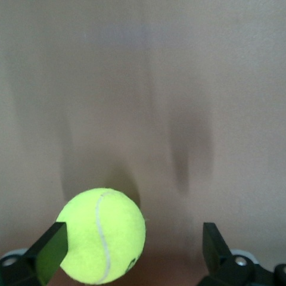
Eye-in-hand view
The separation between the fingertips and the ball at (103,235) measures 0.03 m.
